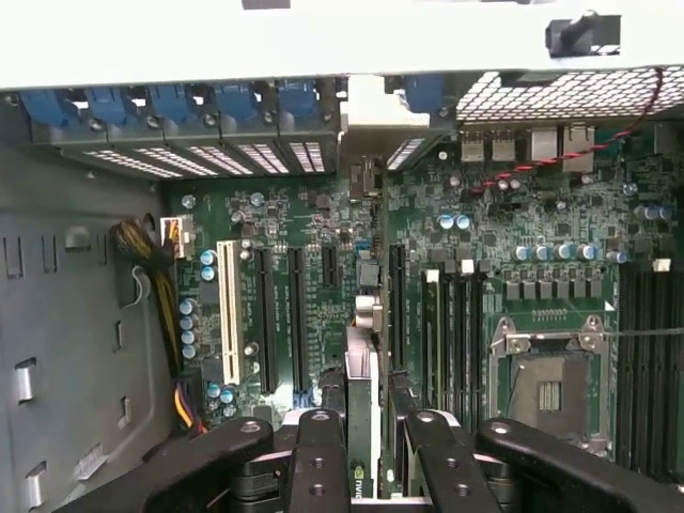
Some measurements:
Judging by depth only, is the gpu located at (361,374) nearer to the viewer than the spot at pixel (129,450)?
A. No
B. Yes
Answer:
B
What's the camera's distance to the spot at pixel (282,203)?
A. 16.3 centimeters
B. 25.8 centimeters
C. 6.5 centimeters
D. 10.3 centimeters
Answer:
B
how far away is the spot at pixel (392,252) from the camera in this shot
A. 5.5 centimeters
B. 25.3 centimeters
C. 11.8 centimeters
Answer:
B
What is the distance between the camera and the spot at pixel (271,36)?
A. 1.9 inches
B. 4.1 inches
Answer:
B
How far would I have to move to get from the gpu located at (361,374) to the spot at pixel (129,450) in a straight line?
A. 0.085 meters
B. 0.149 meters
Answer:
B
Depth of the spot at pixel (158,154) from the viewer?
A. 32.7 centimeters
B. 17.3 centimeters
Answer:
B
